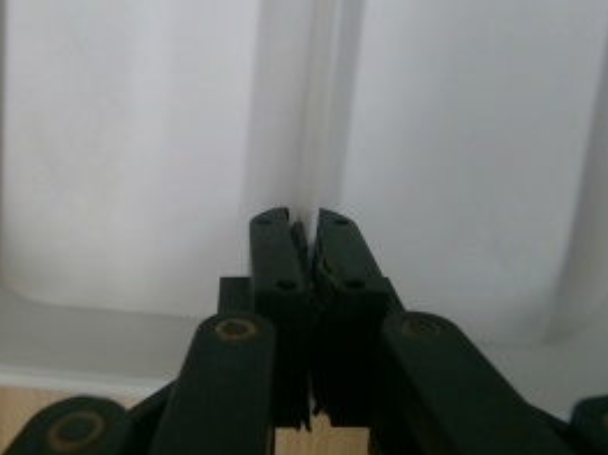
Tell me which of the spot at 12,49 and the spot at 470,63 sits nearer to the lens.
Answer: spot at 12,49
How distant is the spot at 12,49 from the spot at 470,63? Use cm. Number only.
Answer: 10.0
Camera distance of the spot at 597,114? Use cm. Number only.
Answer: 13.2
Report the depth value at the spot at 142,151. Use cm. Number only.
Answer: 11.0
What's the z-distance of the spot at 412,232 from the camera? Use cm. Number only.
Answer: 12.1
